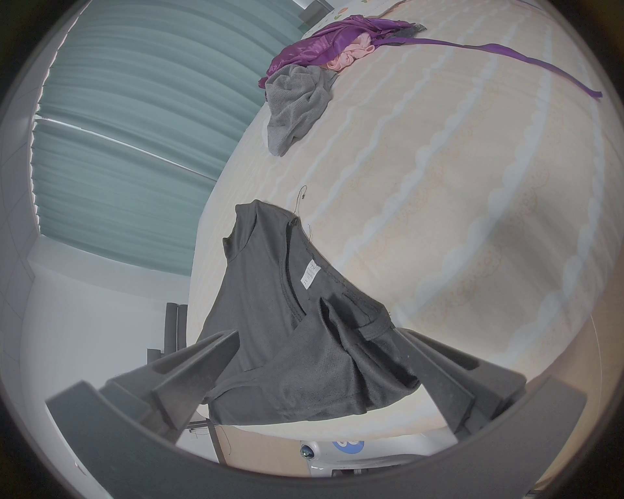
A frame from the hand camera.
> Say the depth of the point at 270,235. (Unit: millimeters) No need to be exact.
279
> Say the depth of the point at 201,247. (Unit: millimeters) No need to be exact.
841
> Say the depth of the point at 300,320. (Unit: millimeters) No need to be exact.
186
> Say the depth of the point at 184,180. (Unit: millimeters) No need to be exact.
1302
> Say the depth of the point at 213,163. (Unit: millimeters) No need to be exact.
1299
